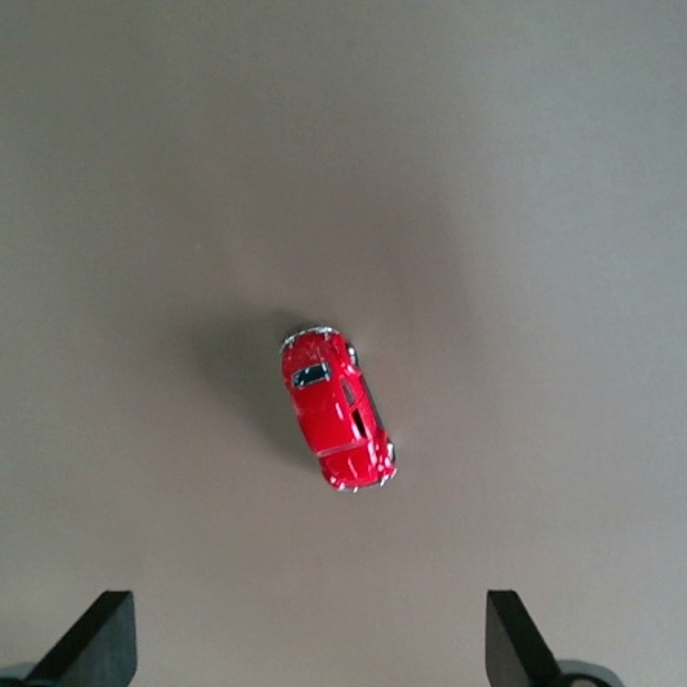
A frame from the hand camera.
1. How far in the gripper's pointing direction does the toy @ column 338, row 408 lie beyond the fingertips? Tell me briefly.
It's 7.4 in.
2. What planar move lines the claw up with the toy @ column 338, row 408, no forward motion? Tell me briefly.
Move the gripper 0.1 in right and 1.1 in up.
